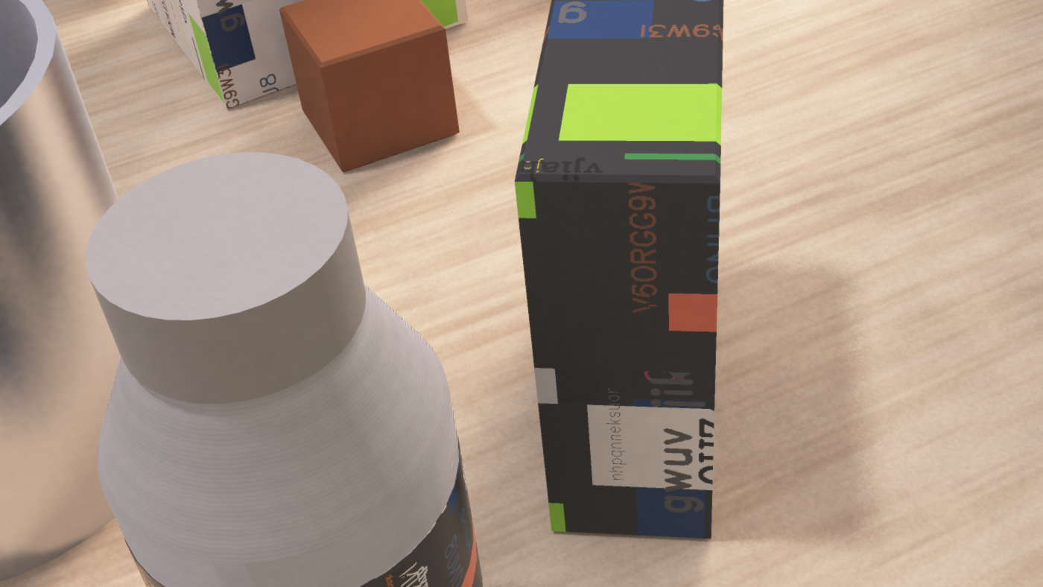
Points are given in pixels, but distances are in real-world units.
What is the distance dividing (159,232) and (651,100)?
0.081 meters

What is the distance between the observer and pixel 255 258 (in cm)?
14.6

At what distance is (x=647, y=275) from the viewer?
0.644 ft

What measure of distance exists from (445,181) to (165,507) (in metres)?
0.179

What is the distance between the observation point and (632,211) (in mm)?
188

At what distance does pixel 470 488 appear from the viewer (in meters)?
0.252

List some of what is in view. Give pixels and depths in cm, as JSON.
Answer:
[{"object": "bottle", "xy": [269, 392], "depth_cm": 14.8}]

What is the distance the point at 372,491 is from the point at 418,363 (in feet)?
0.060

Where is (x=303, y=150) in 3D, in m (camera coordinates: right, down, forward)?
(-0.056, -0.037, 0.339)

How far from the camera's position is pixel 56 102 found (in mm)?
217

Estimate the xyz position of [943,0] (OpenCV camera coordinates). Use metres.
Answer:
(0.118, -0.082, 0.368)

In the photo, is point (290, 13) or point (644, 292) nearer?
point (644, 292)

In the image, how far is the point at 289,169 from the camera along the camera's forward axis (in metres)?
0.158

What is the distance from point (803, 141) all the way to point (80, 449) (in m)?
0.185

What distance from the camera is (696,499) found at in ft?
0.756

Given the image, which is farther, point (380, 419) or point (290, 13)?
point (290, 13)

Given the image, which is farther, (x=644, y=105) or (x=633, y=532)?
(x=633, y=532)

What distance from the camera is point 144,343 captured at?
0.144m
